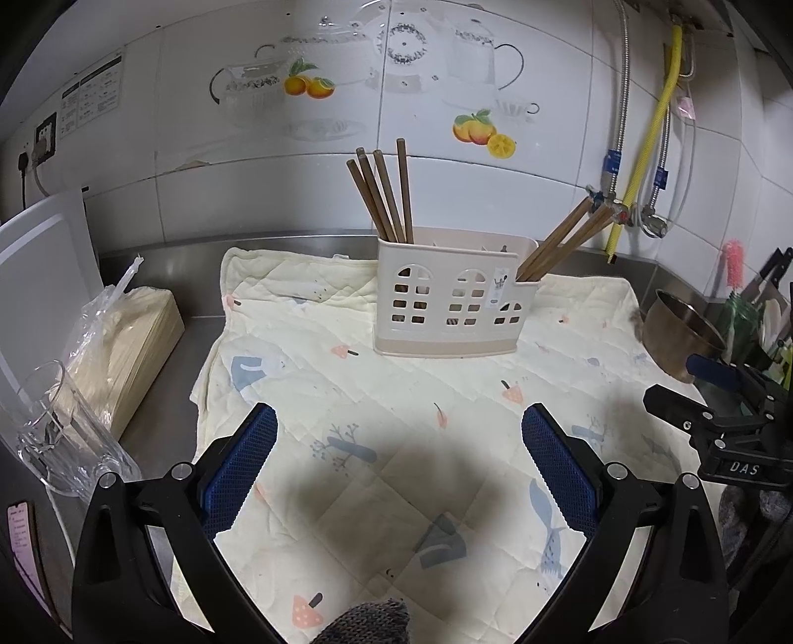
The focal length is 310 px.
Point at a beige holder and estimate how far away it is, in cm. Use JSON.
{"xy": [450, 296], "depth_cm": 32.5}
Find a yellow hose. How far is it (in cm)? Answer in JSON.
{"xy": [640, 168], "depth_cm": 36.5}
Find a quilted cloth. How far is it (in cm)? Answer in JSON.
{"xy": [400, 484], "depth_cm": 23.0}
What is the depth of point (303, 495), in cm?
20.9
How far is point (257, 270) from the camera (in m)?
0.366
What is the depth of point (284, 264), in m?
0.369
